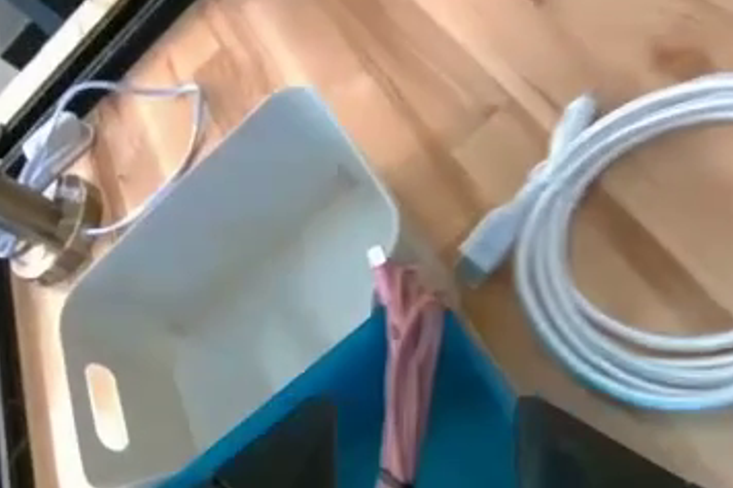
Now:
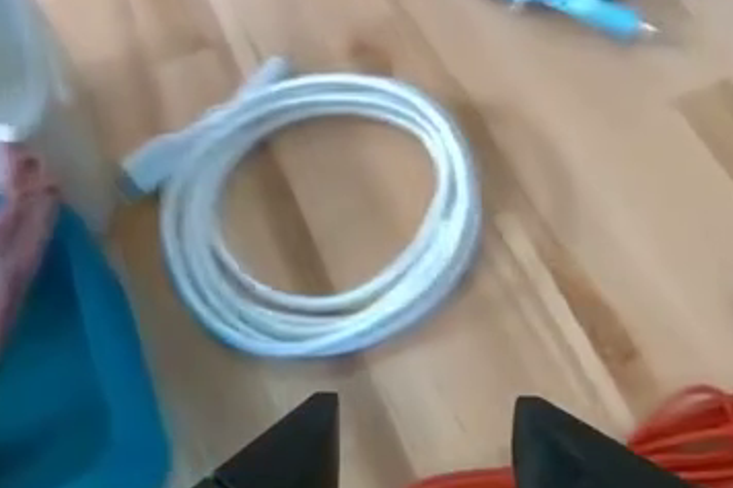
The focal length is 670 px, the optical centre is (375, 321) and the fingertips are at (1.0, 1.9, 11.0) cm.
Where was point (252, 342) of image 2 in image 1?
[665, 400]
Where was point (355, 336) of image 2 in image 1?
out of view
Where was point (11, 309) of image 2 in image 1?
[423, 421]
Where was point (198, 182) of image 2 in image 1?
[545, 246]
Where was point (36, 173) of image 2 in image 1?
[416, 283]
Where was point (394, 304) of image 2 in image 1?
out of view
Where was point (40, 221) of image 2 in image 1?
[431, 326]
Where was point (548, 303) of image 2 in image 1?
out of view
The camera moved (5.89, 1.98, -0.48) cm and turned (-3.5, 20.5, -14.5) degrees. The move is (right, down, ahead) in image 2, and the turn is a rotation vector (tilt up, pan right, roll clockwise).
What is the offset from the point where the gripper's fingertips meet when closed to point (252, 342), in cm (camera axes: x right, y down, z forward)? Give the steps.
Match in image 1: (665, 400)
Lens distortion: small
Without the rotation = (665, 400) rotated by (3.5, -20.5, 14.5) degrees = (389, 390)
Shift in x = 389 - 252 = 137 px
Pixels from centre = 389 - 375 = 14 px
Depth = (focal length × move right - pixels from centre × move ahead) / shift = (670 × 5.89 - 14 × (-0.48)) / 137 = (3946.3 - (-6.72)) / 137 = 3953.02 / 137 = 28.9 cm
Right of the camera = (x - centre x) × depth / focal length = (252 - 375) × 28.9 / 670 = -5.3 cm
Down from the camera = (y - centre y) × depth / focal length = (342 - 321) × 28.9 / 670 = 0.9 cm
Offset = (right, down, depth) - fingertips = (-5.3, 0.9, 28.9) - (1.0, 1.9, 11.0) = (-6.3, -1.0, 17.9) cm
Would closing now pinch that exact spot? no
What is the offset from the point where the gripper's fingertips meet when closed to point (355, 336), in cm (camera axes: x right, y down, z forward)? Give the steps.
Match in image 1: out of view, so can't triangulate
Depth by eye ≈ 27.9 cm
Right of the camera = (x - centre x) × depth / focal length = (355 - 375) × 27.9 / 670 = -0.8 cm
Down from the camera = (y - centre y) × depth / focal length = (336 - 321) × 27.9 / 670 = 0.6 cm
Offset = (right, down, depth) - fingertips = (-0.8, 0.6, 27.9) - (1.0, 1.9, 11.0) = (-1.8, -1.3, 16.9) cm
Would closing now pinch that exact spot? no
